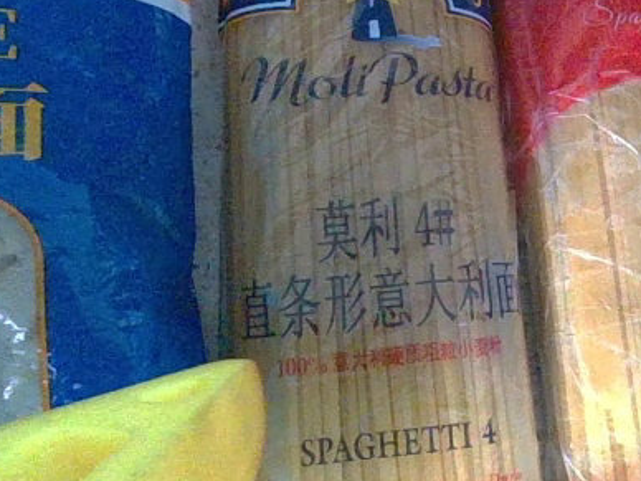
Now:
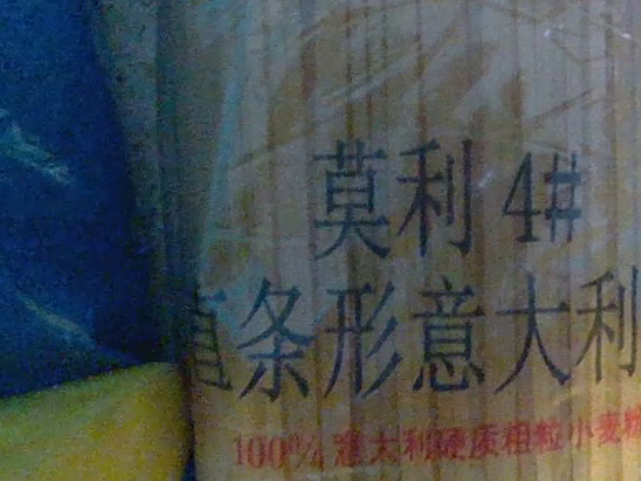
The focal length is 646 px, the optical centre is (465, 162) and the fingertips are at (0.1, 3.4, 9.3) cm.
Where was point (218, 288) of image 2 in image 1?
[267, 281]
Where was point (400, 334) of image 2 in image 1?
[365, 298]
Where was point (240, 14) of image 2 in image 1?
[277, 142]
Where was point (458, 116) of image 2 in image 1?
[389, 185]
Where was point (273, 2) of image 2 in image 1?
[294, 135]
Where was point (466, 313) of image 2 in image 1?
[399, 283]
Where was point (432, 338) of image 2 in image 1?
[382, 298]
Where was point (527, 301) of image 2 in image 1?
[431, 276]
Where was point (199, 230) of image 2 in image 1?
[257, 252]
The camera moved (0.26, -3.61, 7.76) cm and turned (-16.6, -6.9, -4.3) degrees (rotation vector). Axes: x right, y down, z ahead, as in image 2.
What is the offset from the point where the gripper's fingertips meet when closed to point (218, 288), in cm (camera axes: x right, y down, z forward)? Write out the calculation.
Same point in image 1: (267, 281)
Lens distortion: small
Without the rotation = (267, 281) rotated by (16.6, 6.9, 4.3) degrees = (350, 80)
Disparity in y = 80 - 288 = -208 px
Pixels from centre = 80 - 162 = -82 px
Depth = (focal length * move down - pixels from centre * move ahead) / disparity = (646 * (-3.61) - (-82) * 7.76) / (-208) = (-2332.06 - (-636.32)) / (-208) = -1695.74 / (-208) = 8.2 cm
Right of the camera = (x - centre x) * depth / focal length = (218 - 465) * 8.2 / 646 = -3.1 cm
Down from the camera = (y - centre y) * depth / focal length = (288 - 162) * 8.2 / 646 = 1.6 cm
Offset = (right, down, depth) - fingertips = (-3.1, 1.6, 8.2) - (0.1, 3.4, 9.3) = (-3.2, -1.8, -1.1) cm
Between the fingers? no
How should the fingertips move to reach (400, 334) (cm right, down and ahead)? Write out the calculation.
Same point in image 1: (365, 298)
Lens distortion: small
Without the rotation = (365, 298) rotated by (16.6, 6.9, 4.3) degrees = (442, 103)
Disparity in y = 103 - 334 = -231 px
Pixels from centre = 103 - 162 = -59 px
Depth = (focal length * move down - pixels from centre * move ahead) / disparity = (646 * (-3.61) - (-59) * 7.76) / (-231) = (-2332.06 - (-457.84)) / (-231) = -1874.22 / (-231) = 8.1 cm
Right of the camera = (x - centre x) * depth / focal length = (400 - 465) * 8.1 / 646 = -0.8 cm
Down from the camera = (y - centre y) * depth / focal length = (334 - 162) * 8.1 / 646 = 2.2 cm
Offset = (right, down, depth) - fingertips = (-0.8, 2.2, 8.1) - (0.1, 3.4, 9.3) = (-0.9, -1.2, -1.2) cm
Between the fingers? maybe
